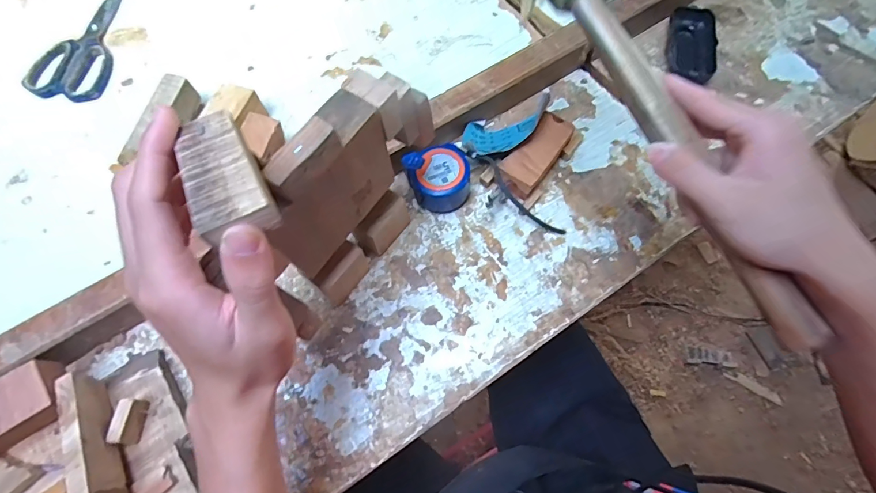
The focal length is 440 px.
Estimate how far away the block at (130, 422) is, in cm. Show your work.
Endpoints: (134, 398), (120, 445)
Physical span ≈ 3.9 cm
Span in the image = √((134 − 120)² + (445 − 398)²) = 49 px
Distance from the camera = focal length × physical span ÷ span in the image = 440 × 3.9 ÷ 49 = 35.0 cm
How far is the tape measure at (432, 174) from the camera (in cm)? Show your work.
Endpoints: (440, 145), (440, 213)
Physical span ≈ 7.1 cm
Span in the image = 213 − 145 = 68 px
Distance from the camera = focal length × physical span ÷ span in the image = 440 × 7.1 ÷ 68 = 45.9 cm
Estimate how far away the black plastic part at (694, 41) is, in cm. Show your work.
Endpoints: (693, 7), (693, 82)
Physical span ≈ 9.2 cm
Span in the image = 82 − 7 = 75 px
Distance from the camera = focal length × physical span ÷ span in the image = 440 × 9.2 ÷ 75 = 54.0 cm
